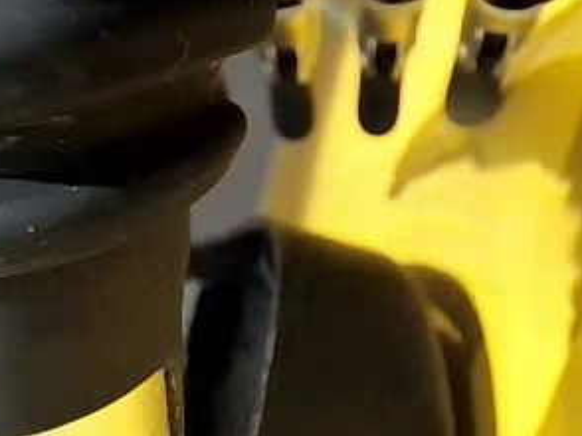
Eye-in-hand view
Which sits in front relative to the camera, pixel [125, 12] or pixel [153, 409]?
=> Pixel [125, 12].
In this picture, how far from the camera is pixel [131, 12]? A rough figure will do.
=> 5 cm.
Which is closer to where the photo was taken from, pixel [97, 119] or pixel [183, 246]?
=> Pixel [97, 119].
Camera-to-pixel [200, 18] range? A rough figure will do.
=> 6 cm.
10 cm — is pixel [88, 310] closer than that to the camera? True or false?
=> True.
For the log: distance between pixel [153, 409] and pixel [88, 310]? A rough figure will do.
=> 2 cm.
